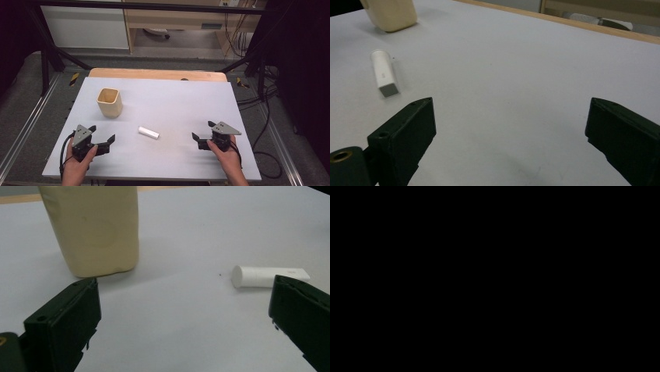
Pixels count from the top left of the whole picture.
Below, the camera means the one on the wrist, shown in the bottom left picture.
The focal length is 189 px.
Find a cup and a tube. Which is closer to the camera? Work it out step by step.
Cup: pixel (89, 221), depth: about 17.1 cm
Tube: pixel (267, 275), depth: about 22.2 cm
Depths: 17.1 < 22.2
Closer: cup
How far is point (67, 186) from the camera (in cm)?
14.6
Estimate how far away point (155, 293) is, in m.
0.217
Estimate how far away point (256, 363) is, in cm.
16.6
